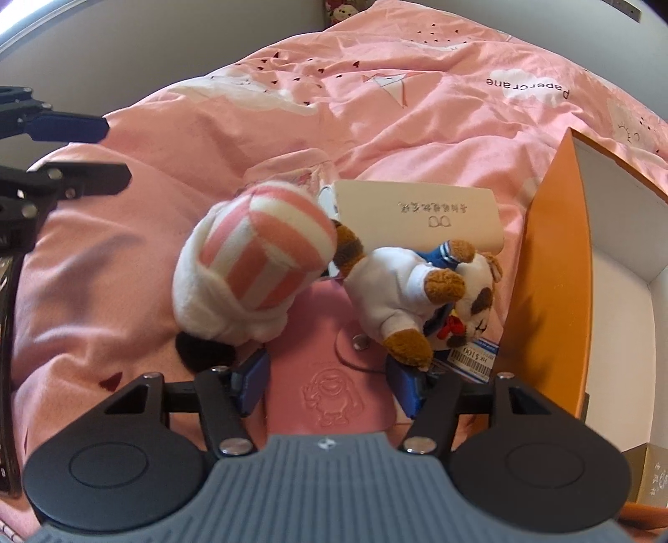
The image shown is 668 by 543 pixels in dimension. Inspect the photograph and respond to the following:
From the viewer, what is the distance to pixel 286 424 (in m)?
0.138

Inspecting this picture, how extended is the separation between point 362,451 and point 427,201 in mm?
168

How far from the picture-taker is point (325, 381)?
0.147 metres

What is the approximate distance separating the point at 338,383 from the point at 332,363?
11mm

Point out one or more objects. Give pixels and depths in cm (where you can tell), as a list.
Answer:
- striped plush (259, 267)
- orange box (551, 267)
- pink wallet (334, 376): 14.8 cm

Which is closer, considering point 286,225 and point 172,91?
point 286,225

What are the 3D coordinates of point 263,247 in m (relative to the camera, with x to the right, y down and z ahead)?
(-0.024, -0.015, 0.112)

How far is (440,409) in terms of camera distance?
7.1cm

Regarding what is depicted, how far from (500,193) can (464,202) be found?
3.30 inches

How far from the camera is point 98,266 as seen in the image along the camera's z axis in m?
0.125

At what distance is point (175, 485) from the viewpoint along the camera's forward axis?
4.2 centimetres

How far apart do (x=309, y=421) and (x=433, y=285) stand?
8.5 cm

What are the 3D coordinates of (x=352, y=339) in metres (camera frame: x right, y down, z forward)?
(0.013, 0.027, 0.156)

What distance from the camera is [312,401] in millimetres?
142

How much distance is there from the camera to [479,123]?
10.89 inches

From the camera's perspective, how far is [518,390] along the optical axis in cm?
7.5

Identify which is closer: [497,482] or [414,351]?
[497,482]

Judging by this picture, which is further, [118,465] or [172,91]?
[172,91]
